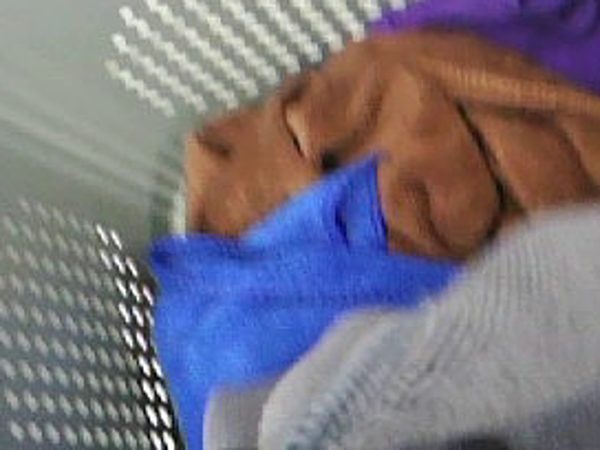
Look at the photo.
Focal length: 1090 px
quick check: point column 36, row 420 or point column 140, row 400 closer to cam?
Answer: point column 36, row 420
So how far away from us is point column 554, row 186 in this picture? Give it in inches. Just the number.
Answer: 14.4
From this vantage point, how far off is point column 303, row 245? Give it in inches. Just the number.
Answer: 15.6
How far away does point column 510, row 212 sit from the point where this was shot? Give it in inches. Just the number.
Answer: 14.8
Using depth, how far is point column 188, row 331 from point column 212, row 60? Give it in inches. Just the number.
Answer: 4.2
Give me the range from the camera to point column 212, row 60. Give it in inches. Just the number.
Answer: 16.7
What is the distance between the camera and point column 188, row 331? Give it in inches. Just the number.
Answer: 15.8
